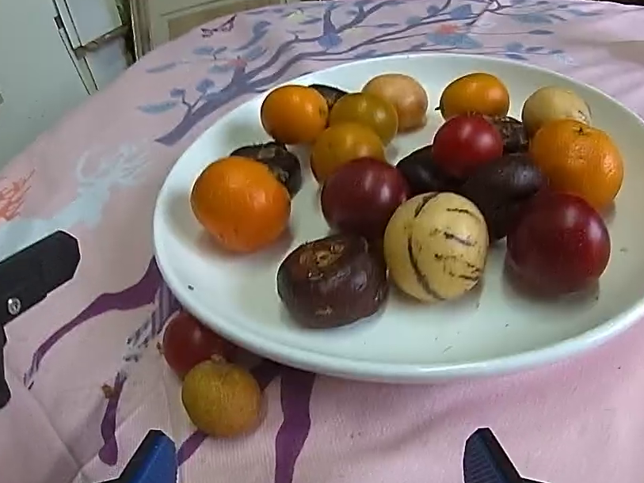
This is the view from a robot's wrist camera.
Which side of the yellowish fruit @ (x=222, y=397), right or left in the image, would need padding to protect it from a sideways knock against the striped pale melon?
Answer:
right
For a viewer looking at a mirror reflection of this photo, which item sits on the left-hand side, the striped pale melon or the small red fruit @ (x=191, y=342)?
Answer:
the striped pale melon
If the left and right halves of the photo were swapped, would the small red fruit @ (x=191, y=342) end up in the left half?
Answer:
no
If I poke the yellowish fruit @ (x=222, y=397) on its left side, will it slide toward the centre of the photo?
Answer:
yes
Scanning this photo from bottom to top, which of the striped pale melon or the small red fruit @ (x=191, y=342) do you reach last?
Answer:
the striped pale melon
